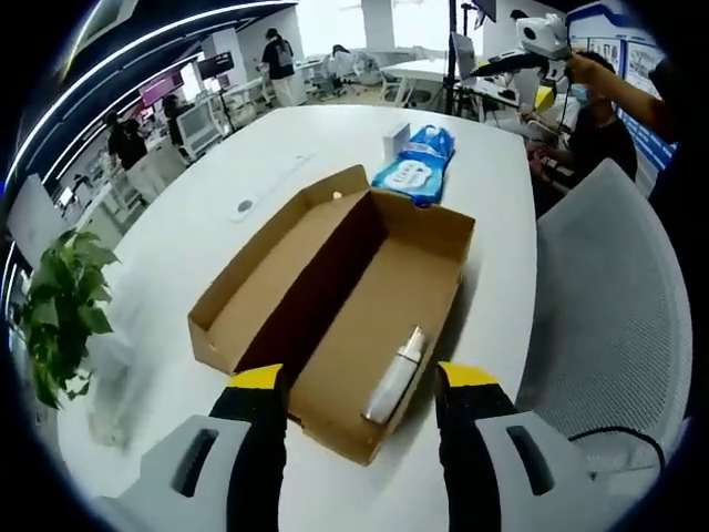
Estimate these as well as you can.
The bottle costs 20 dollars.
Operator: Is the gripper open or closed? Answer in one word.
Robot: Open
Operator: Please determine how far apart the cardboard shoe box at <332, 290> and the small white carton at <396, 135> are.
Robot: 39.1 cm
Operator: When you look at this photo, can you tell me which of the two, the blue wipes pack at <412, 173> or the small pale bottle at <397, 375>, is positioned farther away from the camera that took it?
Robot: the blue wipes pack
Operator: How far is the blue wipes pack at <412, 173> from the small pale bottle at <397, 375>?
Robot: 35.7 cm
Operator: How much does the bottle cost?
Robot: The bottle costs 20 dollars.
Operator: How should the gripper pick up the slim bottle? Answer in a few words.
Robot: Gently, around its middle.
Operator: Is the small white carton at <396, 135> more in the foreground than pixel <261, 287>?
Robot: no
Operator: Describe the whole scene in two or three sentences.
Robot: An open cardboard box with a small whitish bottle inside sits on a white table, with a blue and white packet just behind it. A leafy green plant is on the left and an empty mesh chair is on the right. People and desks fill the bright office in the background.
